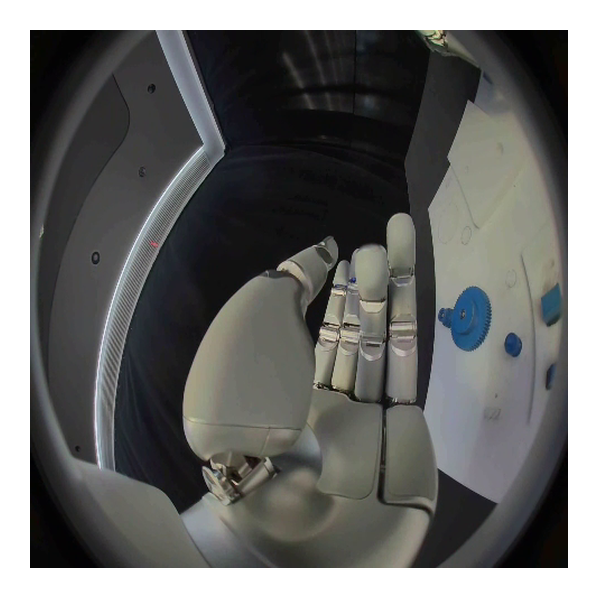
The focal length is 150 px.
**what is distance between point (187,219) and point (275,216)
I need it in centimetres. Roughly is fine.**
74cm.

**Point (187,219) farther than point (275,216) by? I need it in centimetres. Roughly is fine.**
15cm.

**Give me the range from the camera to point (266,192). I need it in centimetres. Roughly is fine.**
81cm.

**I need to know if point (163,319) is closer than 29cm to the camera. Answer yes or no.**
No.

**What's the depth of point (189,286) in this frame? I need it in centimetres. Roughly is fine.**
73cm.

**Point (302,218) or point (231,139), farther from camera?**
Point (231,139).

